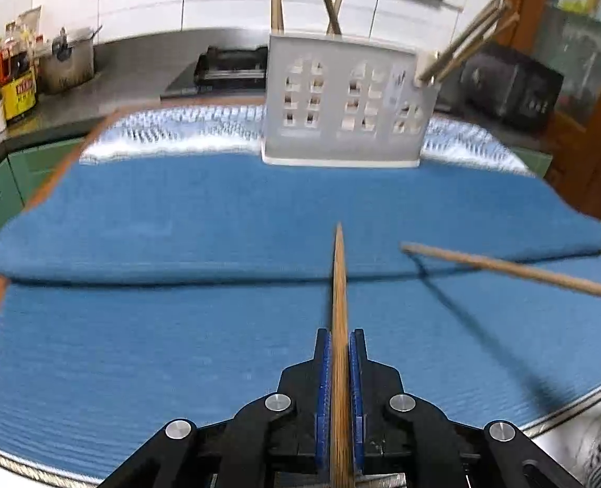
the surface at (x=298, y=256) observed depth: 23.7 cm
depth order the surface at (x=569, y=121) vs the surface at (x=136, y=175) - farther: the surface at (x=569, y=121)
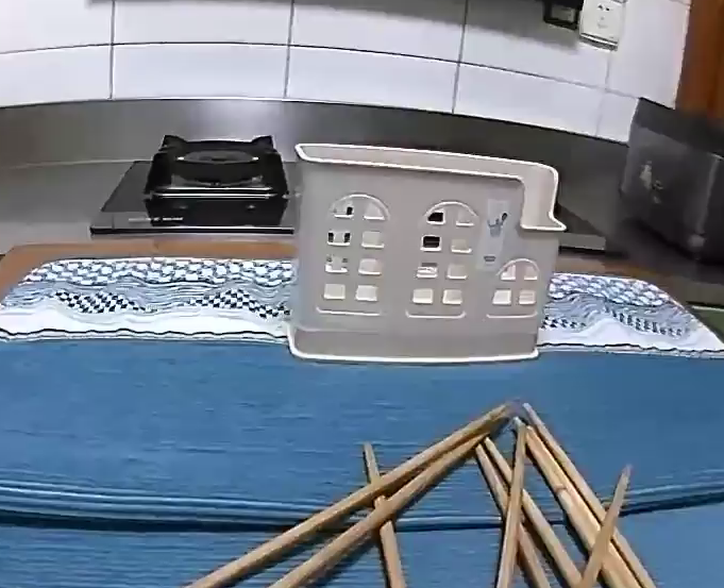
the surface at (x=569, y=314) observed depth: 59.5 cm
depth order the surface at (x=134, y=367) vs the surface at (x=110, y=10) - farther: the surface at (x=110, y=10)
